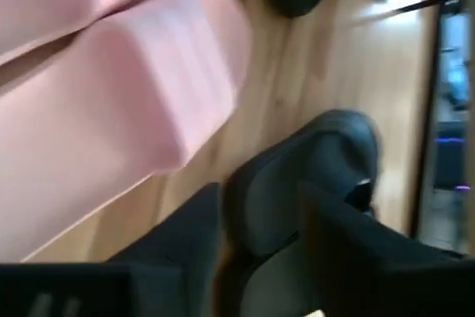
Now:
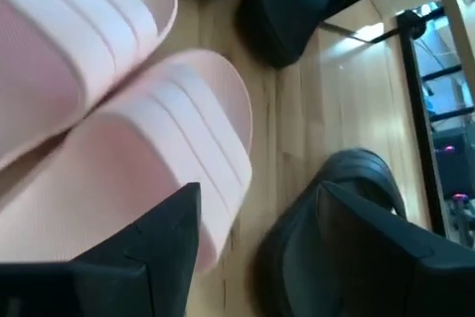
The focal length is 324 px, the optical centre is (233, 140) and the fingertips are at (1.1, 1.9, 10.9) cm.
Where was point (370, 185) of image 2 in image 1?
[351, 144]
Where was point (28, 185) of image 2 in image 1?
[40, 72]
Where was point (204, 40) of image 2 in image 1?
out of view
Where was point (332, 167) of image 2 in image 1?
[320, 120]
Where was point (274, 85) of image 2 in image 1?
[283, 34]
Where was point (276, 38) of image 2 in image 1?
out of view
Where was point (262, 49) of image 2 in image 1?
out of view
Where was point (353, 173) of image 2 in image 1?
[337, 130]
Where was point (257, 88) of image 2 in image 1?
[264, 33]
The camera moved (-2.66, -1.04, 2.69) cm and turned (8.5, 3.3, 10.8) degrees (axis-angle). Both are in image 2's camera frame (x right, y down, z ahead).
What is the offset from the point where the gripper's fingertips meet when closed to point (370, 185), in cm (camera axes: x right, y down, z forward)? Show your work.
Same point in image 1: (351, 144)
Lens distortion: small
Corrected for the turn = (351, 144) rotated by (-8.5, -3.3, -10.8) degrees = (334, 171)
Parallax in x = 334 - 370 = -36 px
Pixels from centre = 334 - 233 = 101 px
Depth = (focal length * move right - pixels from centre * move ahead) / parallax = (324 * (-2.66) - 101 * 2.69) / (-36) = (-861.84 - 271.69) / (-36) = -1133.53 / (-36) = 31.5 cm
Right of the camera = (x - centre x) * depth / focal length = (370 - 233) * 31.5 / 324 = 13.3 cm
Down from the camera = (y - centre y) * depth / focal length = (185 - 140) * 31.5 / 324 = 4.4 cm
Offset = (right, down, depth) - fingertips = (13.3, 4.4, 31.5) - (1.1, 1.9, 10.9) = (12.2, 2.5, 20.6) cm
Between the fingers? no
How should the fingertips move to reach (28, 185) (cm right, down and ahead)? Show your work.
Same point in image 1: (40, 72)
Lens distortion: small
Corrected for the turn = (40, 72) rotated by (-8.5, -3.3, -10.8) degrees = (11, 159)
Parallax in y = 159 - 185 = -26 px
Pixels from centre = 159 - 140 = 19 px
Depth = (focal length * move down - pixels from centre * move ahead) / parallax = (324 * (-1.04) - 19 * 2.69) / (-26) = (-336.96 - 51.11) / (-26) = -388.07 / (-26) = 14.9 cm
Right of the camera ≈ -9.6 cm
Down from the camera ≈ 2.1 cm
Offset = (right, down, depth) - fingertips = (-9.6, 2.1, 14.9) - (1.1, 1.9, 10.9) = (-10.7, 0.2, 4.0) cm
Between the fingers? no
